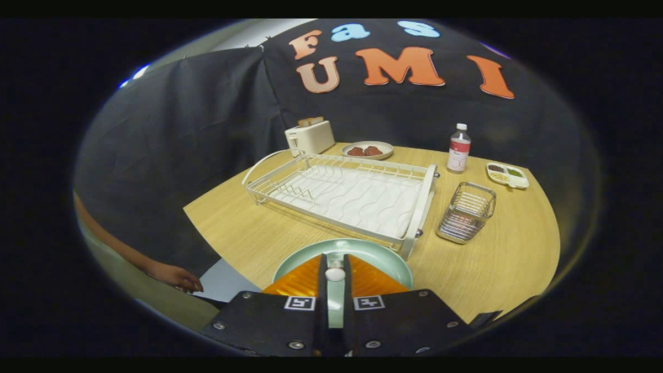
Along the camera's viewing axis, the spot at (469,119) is 47.6 centimetres out.
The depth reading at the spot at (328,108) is 81.1 centimetres.
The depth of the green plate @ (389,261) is 24.0 centimetres.
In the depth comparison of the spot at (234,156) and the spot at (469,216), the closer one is the spot at (469,216).
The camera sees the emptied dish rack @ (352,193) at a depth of 44.8 centimetres.
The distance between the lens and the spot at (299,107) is 90.5 centimetres.
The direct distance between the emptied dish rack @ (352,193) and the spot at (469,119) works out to 55.3 centimetres.
